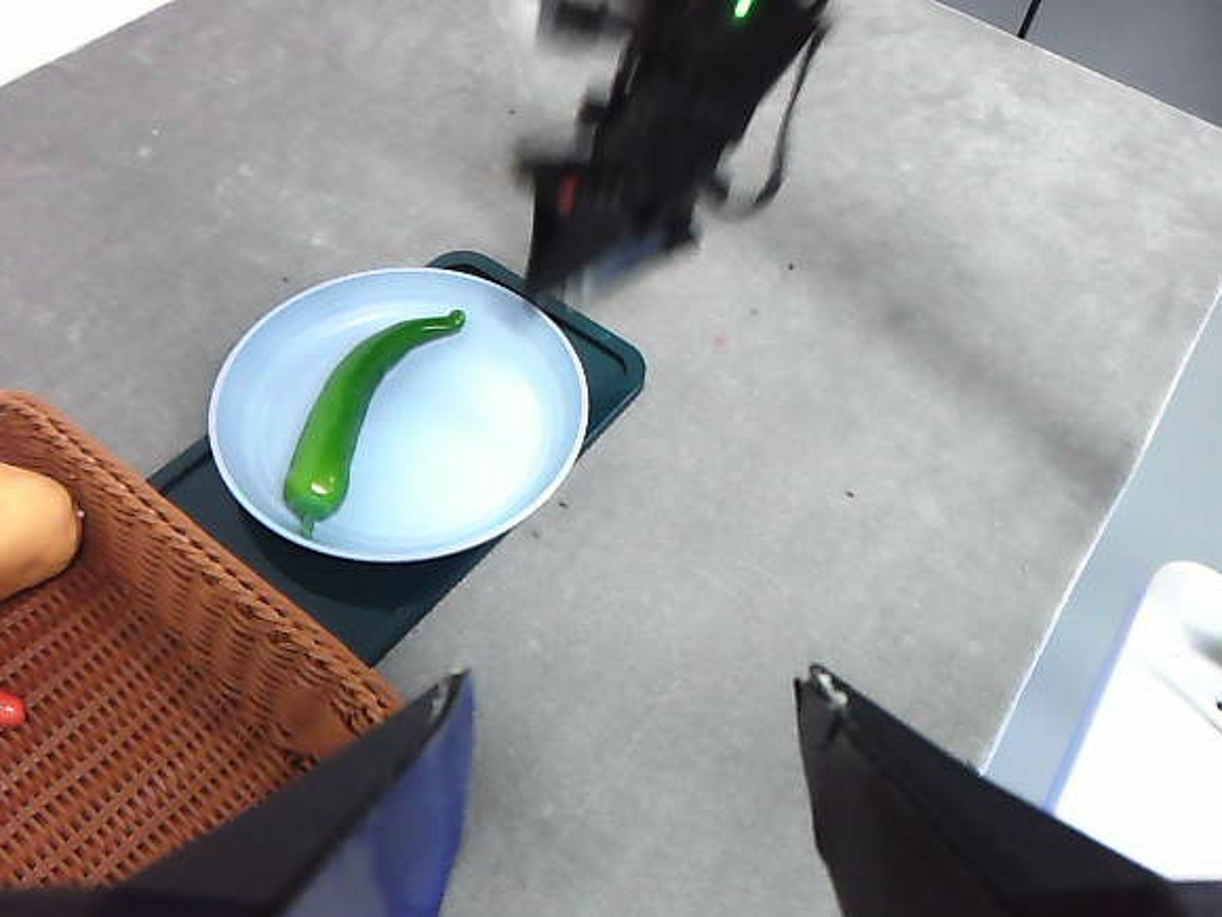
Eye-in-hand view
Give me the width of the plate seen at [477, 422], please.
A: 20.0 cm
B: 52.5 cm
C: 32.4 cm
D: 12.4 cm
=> A
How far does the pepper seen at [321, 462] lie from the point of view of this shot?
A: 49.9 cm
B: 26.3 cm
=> A
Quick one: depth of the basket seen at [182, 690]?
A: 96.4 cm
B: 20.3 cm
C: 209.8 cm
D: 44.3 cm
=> D
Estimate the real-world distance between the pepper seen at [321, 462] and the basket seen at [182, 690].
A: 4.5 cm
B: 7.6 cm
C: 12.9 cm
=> C
